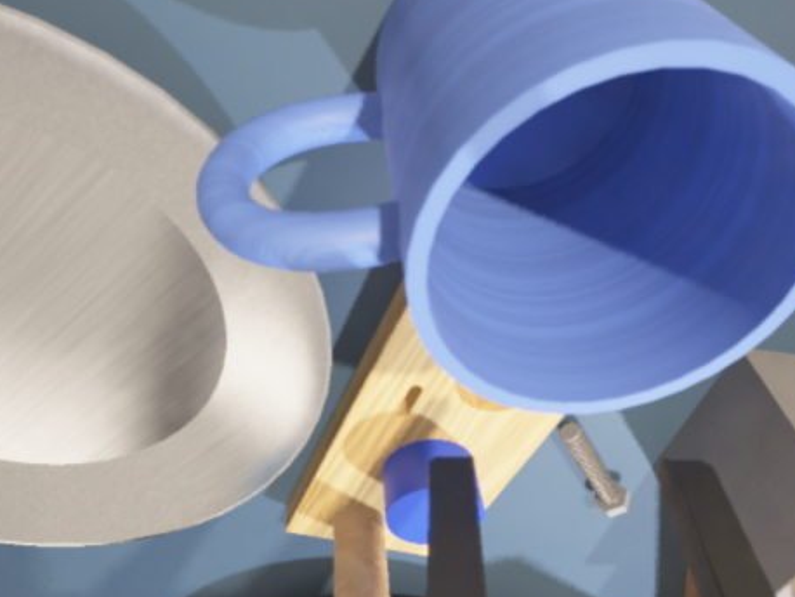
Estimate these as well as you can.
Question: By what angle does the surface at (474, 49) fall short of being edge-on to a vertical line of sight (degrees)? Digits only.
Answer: 0

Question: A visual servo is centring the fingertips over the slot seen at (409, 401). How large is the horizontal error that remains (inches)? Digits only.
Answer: 2.7

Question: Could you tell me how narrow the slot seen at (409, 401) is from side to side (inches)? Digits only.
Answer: 0.2

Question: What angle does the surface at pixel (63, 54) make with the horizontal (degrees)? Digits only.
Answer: 28

